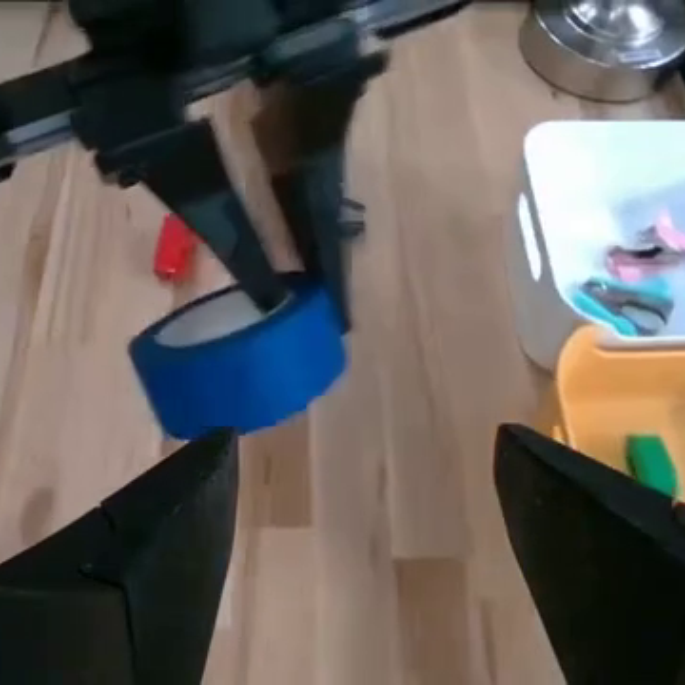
Operator: Give me the width of the blue tape roll, please. In metres, please. Number only.
Robot: 0.057
